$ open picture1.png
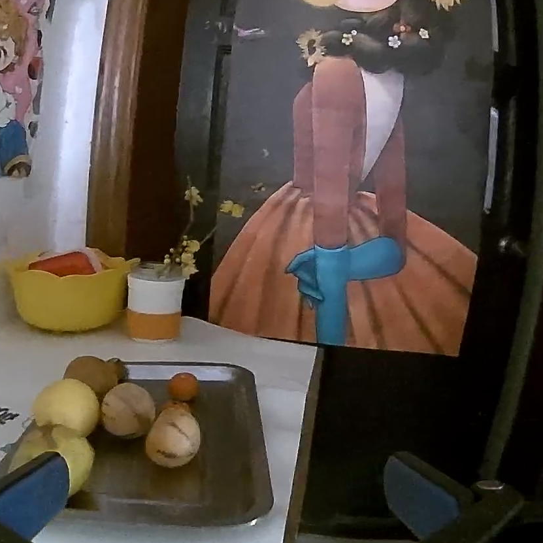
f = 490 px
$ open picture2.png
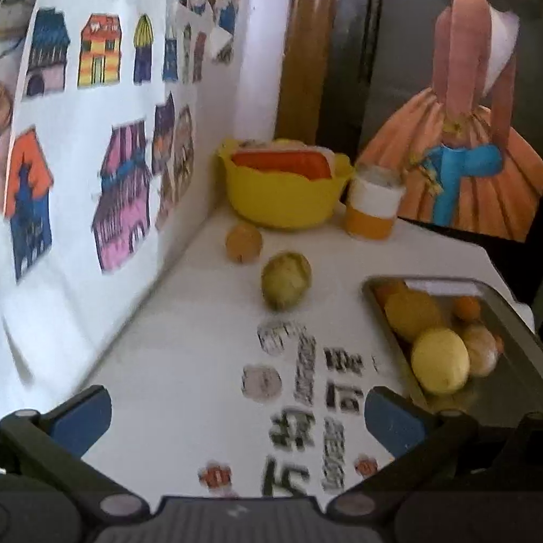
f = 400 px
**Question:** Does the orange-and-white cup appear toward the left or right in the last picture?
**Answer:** right

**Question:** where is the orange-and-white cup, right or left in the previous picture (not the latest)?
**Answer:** left

